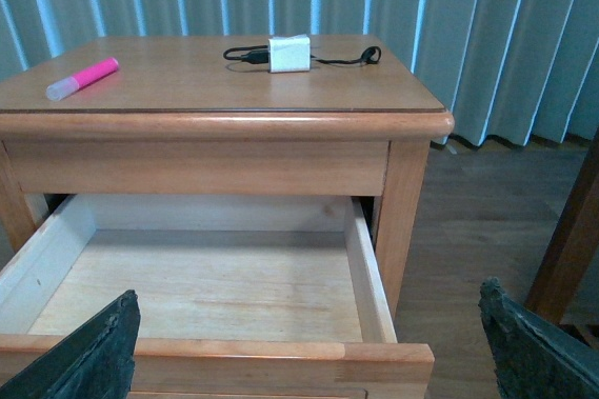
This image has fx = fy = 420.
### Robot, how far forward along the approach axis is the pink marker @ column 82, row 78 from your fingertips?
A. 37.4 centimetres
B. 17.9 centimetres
A. 37.4 centimetres

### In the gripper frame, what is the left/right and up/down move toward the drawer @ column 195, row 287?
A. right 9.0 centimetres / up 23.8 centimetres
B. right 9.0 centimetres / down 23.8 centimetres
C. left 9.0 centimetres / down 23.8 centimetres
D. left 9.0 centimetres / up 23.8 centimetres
C. left 9.0 centimetres / down 23.8 centimetres

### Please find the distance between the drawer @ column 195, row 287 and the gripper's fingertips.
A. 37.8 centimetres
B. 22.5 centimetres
A. 37.8 centimetres

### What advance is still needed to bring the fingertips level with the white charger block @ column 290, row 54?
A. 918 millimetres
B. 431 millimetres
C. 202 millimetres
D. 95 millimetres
B. 431 millimetres

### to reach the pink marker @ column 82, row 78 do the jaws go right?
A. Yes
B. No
B. No

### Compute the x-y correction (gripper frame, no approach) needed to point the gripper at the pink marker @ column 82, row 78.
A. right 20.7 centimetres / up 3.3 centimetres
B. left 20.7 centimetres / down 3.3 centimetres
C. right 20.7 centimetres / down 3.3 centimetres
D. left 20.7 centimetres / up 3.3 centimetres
B. left 20.7 centimetres / down 3.3 centimetres

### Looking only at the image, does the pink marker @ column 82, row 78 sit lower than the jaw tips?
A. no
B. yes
A. no

